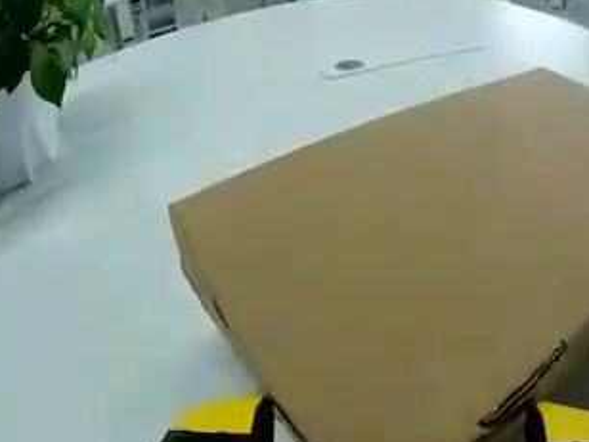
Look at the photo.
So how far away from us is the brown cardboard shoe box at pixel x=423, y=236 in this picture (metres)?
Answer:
0.139 m.
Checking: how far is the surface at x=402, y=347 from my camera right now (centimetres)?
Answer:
10.8 cm.
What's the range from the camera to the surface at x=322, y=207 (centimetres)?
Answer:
15.7 cm.
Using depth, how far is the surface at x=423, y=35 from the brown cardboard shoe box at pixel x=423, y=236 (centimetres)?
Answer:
63.2 cm.
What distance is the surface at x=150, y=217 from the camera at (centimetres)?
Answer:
34.3 cm.
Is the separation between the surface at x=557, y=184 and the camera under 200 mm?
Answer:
Yes.
